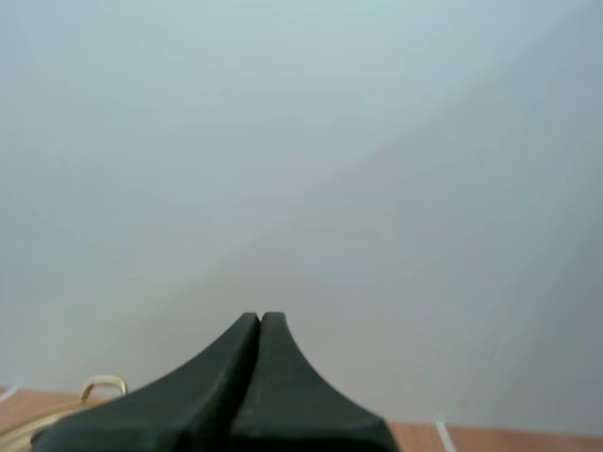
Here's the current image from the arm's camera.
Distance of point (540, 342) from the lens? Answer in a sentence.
Point (540, 342) appears at a camera distance of 0.460 meters.

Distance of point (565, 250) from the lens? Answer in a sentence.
Point (565, 250) appears at a camera distance of 0.436 meters.

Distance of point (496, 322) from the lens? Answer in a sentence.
Point (496, 322) appears at a camera distance of 0.460 meters.

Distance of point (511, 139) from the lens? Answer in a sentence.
Point (511, 139) appears at a camera distance of 0.416 meters.

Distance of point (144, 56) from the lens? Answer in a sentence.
Point (144, 56) appears at a camera distance of 0.431 meters.

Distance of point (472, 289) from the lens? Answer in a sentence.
Point (472, 289) appears at a camera distance of 0.454 meters.

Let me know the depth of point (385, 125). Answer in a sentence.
The camera sees point (385, 125) at a depth of 0.423 meters.

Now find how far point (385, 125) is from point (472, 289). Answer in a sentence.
The distance separating point (472, 289) and point (385, 125) is roughly 0.229 meters.

